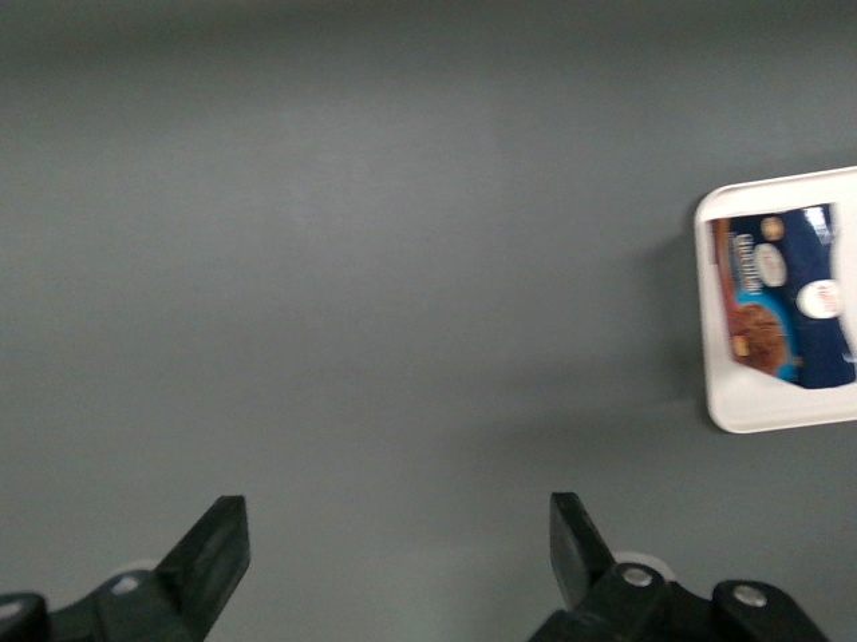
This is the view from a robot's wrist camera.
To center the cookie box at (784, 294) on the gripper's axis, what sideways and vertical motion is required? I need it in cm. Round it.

Go 31 cm right and 3 cm up.

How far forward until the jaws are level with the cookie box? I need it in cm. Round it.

About 29 cm, forward only.

